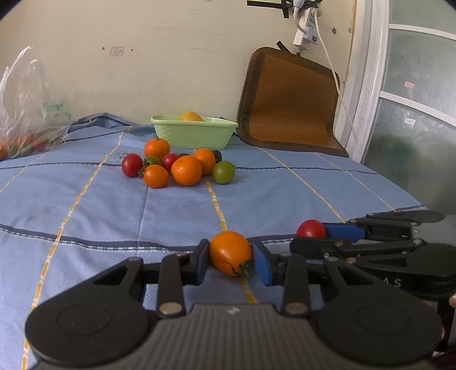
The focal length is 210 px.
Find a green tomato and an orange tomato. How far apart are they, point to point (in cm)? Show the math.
Green tomato: pixel (224, 170), depth ≈ 26.2 cm
Orange tomato: pixel (230, 251), depth ≈ 13.4 cm
Difference across the image ≈ 6.8 cm
Depth difference = 26.2 - 13.4 = 12.8 cm
Total distance = sqrt(difference across the image^2 + depth difference^2) = sqrt(6.8^2 + 12.8^2) = 14.5 cm
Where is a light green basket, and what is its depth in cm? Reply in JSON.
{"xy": [211, 134], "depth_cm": 38.4}
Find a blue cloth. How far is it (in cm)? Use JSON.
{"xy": [73, 217], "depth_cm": 16.0}
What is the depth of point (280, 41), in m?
0.49
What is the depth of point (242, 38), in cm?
45.4
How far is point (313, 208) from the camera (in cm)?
25.3
